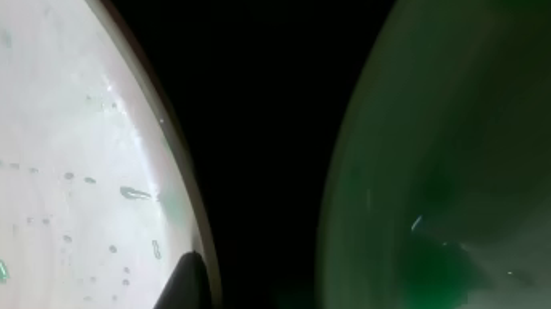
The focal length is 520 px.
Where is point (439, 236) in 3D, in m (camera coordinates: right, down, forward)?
(0.027, 0.014, 0.095)

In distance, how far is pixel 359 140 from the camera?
0.09 metres

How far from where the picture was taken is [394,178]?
0.301 ft

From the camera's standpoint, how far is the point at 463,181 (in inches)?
3.56

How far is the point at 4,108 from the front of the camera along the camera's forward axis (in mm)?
94

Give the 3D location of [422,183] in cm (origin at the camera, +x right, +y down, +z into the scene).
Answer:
(2.4, 0.4, 9.1)

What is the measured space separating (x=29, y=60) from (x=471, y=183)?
0.261 ft

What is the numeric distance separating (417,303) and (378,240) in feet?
0.04

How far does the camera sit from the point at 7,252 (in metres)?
0.11

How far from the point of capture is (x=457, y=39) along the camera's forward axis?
8.1 centimetres

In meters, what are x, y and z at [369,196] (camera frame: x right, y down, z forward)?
(0.016, 0.007, 0.093)

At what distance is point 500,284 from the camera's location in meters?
0.10

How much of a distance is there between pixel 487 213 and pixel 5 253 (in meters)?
0.10

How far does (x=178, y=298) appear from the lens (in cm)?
7.5

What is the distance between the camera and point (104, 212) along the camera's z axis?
0.10 meters

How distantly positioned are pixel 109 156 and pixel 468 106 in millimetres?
62

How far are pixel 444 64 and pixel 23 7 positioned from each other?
0.07 m
